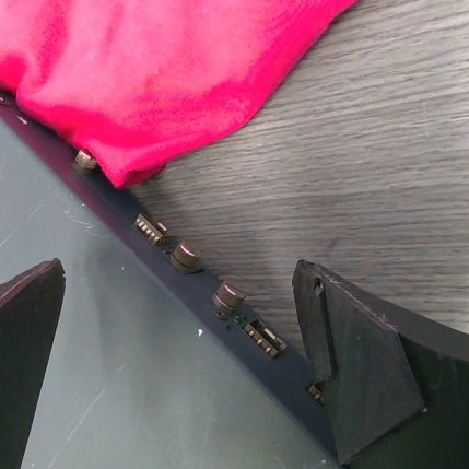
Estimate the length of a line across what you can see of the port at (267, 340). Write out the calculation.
Real span ~ 1.5 cm
Opposite edges: (250, 323), (280, 353)
Span in the image = sqrt((280 - 250)**2 + (353 - 323)**2) = 42 px
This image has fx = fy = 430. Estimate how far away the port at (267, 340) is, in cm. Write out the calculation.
Depth = focal length * real span / span in the image = 430 * 1.5 / 42 = 15.4 cm
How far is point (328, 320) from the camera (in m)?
0.115
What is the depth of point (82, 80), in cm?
19.6
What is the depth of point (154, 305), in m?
0.149
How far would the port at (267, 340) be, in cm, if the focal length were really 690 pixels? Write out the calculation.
Depth = focal length * real span / span in the image = 690 * 1.5 / 42 = 24.6 cm
